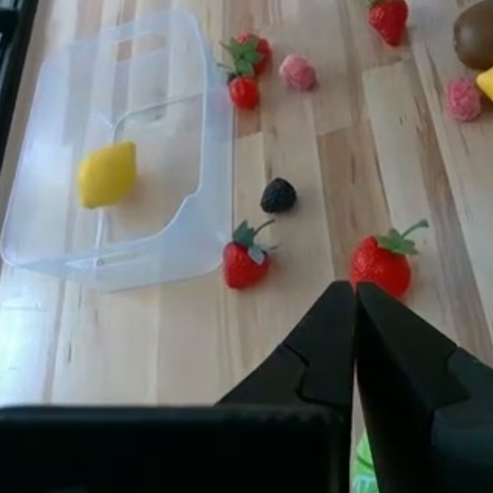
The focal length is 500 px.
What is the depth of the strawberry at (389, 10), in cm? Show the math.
True size ≈ 2.9 cm
Opposite edges: (371, 6), (407, 14)
Size in pixels = √((407 − 371)² + (14 − 6)²) = 37 px
Distance from the camera = focal length × true size / size in pixels = 500 × 2.9 / 37 = 39.2 cm
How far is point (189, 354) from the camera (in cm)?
33.5
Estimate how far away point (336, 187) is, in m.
0.36
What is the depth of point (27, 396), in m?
0.36
